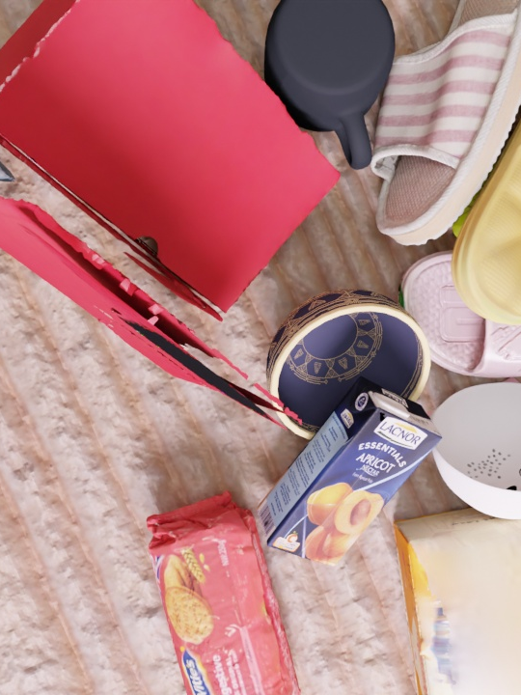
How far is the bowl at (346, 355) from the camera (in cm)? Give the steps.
Opposite edges: (267, 387), (422, 331)
True size ≈ 11.5 cm
Apparent size = √((422 - 267)² + (387 - 331)²) = 165 px
Focal length ≈ 890 px
Distance = focal length × true size / apparent size = 890 × 11.5 / 165 = 62.0 cm
